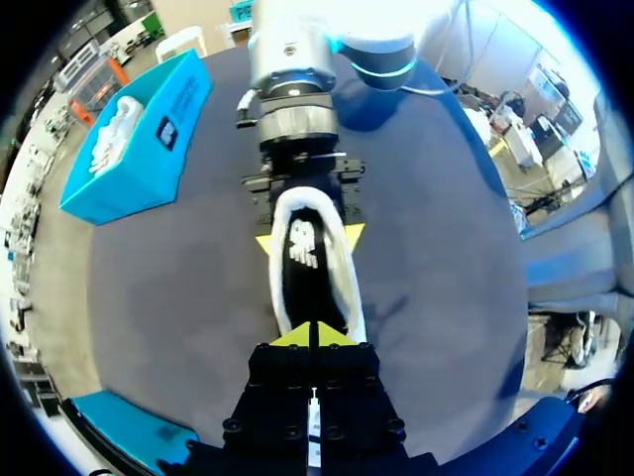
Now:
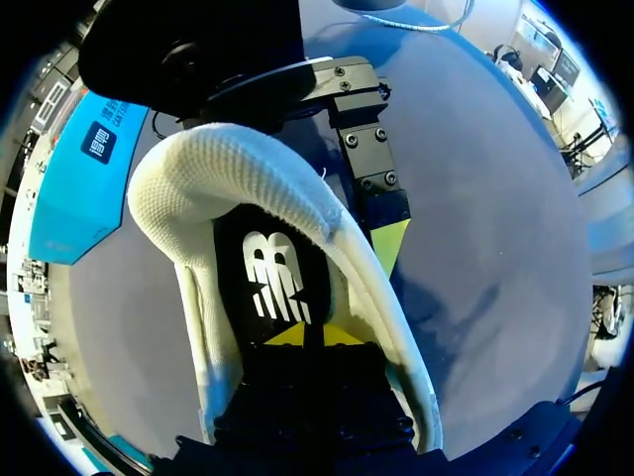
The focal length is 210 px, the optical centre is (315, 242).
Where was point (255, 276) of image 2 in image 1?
[294, 239]
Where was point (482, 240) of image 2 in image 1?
[413, 246]
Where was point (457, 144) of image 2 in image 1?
[409, 189]
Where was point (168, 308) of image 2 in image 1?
[216, 262]
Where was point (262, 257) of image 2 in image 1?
[298, 231]
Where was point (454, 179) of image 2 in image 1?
[401, 210]
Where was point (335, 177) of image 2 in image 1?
[335, 200]
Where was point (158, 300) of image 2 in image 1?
[207, 257]
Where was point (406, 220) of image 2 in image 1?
[361, 224]
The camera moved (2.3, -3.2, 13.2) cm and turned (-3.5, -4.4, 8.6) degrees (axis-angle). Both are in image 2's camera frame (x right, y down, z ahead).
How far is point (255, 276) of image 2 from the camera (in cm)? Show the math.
In image 1: (294, 239)
Lens distortion: small
Without the rotation = (294, 239) rotated by (3.5, 4.4, -8.6) degrees = (309, 228)
Parallax in x = 309 - 255 = 54 px
Pixels from centre = 309 - 315 = -6 px
Depth = (focal length × move right - pixels from centre × move ahead) / parallax = (210 × 2.3 - (-6) × 13.2) / 54 = (483 - (-79.2)) / 54 = 562.2 / 54 = 10.4 cm
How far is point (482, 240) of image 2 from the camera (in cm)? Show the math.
In image 1: (413, 246)
Lens distortion: too large to triangulate
Estimated depth ≈ 12.8 cm
